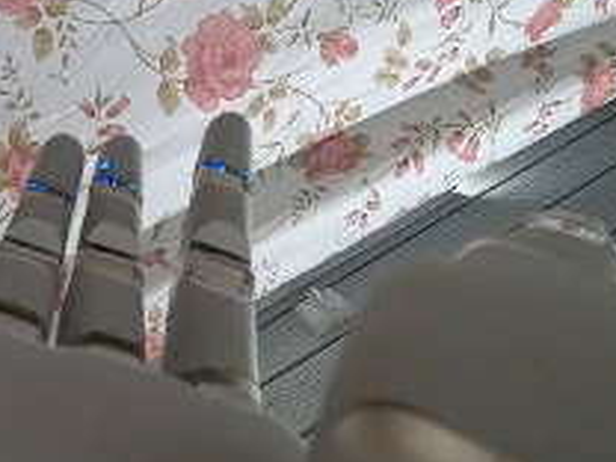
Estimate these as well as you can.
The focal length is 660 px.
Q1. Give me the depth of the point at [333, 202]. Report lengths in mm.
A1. Approx. 722 millimeters

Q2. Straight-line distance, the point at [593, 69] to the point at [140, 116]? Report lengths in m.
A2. Approx. 0.550 meters

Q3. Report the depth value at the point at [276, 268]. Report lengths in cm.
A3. Approx. 71.7 centimeters

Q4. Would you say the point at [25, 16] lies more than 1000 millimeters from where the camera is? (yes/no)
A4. No

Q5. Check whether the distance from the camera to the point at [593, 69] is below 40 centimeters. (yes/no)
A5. No

